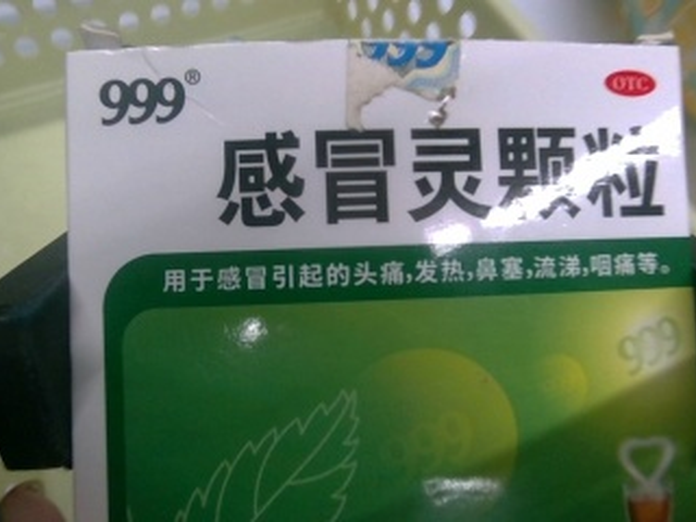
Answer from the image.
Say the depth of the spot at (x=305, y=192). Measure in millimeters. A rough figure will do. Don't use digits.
sixty-one millimetres
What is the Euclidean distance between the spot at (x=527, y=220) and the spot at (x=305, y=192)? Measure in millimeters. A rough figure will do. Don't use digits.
twenty-nine millimetres
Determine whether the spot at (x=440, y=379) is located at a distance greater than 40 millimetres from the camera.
yes
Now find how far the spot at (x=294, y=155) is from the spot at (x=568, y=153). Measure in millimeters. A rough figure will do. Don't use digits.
thirty-seven millimetres
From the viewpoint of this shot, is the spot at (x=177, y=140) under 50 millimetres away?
no
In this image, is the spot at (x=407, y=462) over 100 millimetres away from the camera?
no
